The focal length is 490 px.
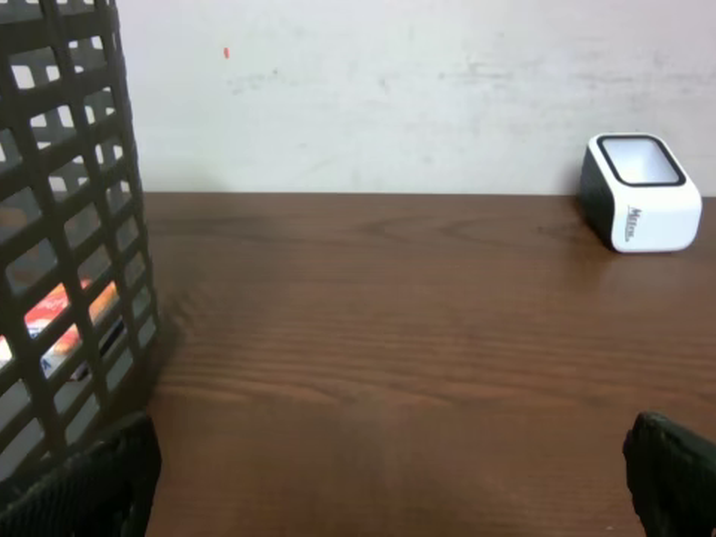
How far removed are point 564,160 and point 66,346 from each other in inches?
21.10

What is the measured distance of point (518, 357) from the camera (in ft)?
1.142

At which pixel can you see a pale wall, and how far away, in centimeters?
(400,90), 54.7 centimeters

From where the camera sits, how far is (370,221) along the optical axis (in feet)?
1.780

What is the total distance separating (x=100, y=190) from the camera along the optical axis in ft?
0.851

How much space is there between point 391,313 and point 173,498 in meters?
0.203

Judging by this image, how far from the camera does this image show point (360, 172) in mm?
602

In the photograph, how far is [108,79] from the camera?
25.6 centimetres

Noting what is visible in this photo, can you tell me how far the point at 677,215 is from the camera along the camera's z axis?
0.443 metres

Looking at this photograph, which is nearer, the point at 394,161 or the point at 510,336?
the point at 510,336

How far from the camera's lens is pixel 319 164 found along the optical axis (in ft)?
1.975

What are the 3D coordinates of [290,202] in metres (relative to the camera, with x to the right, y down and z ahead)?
(-0.082, -0.081, 0.599)

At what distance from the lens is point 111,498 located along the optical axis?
0.287 feet

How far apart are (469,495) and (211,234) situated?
385mm

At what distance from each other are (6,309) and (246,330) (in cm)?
20.2

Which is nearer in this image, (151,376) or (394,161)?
(151,376)

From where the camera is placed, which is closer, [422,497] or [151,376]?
[422,497]

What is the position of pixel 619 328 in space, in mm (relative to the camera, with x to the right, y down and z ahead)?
(207, 48, 368)
